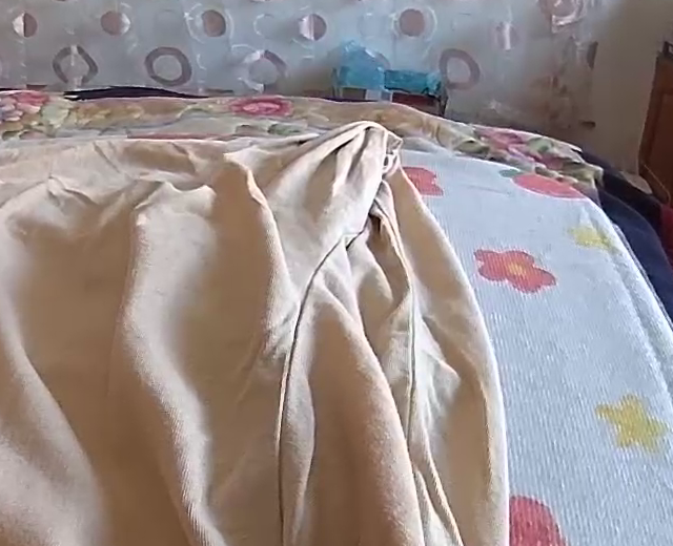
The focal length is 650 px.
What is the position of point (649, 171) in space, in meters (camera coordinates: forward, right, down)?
(1.849, 0.966, -0.371)

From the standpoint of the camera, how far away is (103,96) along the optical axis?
137.3 cm

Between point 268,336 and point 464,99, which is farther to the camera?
point 464,99

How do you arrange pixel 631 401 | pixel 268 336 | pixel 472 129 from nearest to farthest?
pixel 268 336, pixel 631 401, pixel 472 129

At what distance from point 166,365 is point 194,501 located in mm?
42

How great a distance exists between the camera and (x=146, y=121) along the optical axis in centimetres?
121.9

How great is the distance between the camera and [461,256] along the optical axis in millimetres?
261

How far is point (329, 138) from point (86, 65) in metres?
1.89

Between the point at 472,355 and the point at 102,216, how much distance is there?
0.492 ft

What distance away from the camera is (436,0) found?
5.869 feet

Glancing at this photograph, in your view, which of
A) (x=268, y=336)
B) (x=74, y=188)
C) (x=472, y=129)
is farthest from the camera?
(x=472, y=129)

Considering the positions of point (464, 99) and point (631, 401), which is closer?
point (631, 401)

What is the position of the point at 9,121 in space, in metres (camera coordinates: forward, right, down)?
(1.172, -0.621, -0.341)

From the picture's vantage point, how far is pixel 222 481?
5.00 inches

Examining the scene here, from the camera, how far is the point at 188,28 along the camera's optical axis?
6.102 ft

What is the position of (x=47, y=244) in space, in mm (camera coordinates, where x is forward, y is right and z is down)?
(231, -107, -15)

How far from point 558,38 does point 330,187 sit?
180.3 centimetres

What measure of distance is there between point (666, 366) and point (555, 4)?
180.4cm

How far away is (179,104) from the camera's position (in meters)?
1.32

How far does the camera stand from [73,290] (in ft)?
0.66

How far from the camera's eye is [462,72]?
1.86 m

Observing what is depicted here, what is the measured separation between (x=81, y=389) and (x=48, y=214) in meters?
0.12

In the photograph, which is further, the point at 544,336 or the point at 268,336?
the point at 544,336
